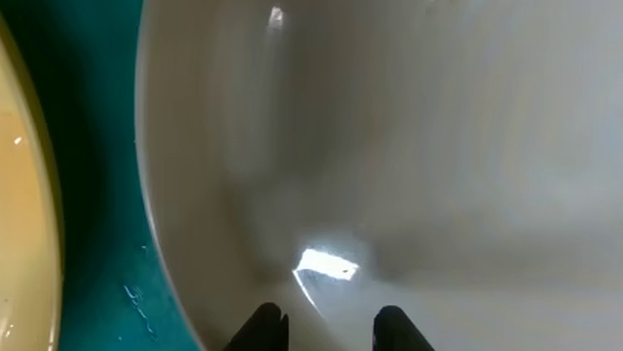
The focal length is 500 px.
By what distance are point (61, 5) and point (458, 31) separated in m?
0.077

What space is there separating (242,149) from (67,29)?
0.041m

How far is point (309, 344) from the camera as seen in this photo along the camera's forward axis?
114 millimetres

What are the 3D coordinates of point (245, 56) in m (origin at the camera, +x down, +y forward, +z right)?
(-0.023, 0.096, -0.013)

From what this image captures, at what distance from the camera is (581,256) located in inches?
4.31

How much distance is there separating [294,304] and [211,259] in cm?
2.1

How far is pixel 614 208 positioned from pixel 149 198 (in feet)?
0.328

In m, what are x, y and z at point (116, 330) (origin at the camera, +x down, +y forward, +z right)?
(0.037, 0.120, -0.046)

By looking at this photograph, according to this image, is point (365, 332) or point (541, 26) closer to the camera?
point (541, 26)

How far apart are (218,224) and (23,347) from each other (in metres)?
0.047

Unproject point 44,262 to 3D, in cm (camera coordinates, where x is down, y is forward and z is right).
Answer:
(1.7, 9.9, -5.2)

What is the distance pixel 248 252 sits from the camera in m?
0.108

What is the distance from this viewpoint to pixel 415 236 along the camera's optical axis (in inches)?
4.23

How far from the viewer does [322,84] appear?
0.320 ft

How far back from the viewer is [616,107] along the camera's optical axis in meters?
0.099

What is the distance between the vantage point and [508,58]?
0.096m

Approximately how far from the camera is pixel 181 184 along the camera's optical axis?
10.2 cm

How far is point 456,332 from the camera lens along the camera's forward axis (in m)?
0.115

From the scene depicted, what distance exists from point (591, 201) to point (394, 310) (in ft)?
0.171
